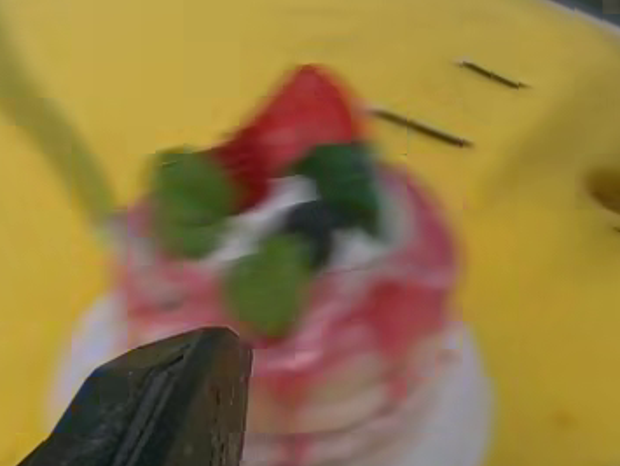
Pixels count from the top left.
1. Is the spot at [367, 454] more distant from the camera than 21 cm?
Nope
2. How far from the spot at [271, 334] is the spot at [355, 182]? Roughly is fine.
4 cm
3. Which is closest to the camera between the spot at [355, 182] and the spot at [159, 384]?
The spot at [159, 384]
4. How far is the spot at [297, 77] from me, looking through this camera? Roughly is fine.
18 cm
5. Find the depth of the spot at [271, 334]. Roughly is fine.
14 cm
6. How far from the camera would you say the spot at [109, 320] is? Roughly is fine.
20 cm
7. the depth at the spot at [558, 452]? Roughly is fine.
20 cm
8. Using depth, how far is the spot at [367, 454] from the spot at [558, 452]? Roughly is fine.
8 cm
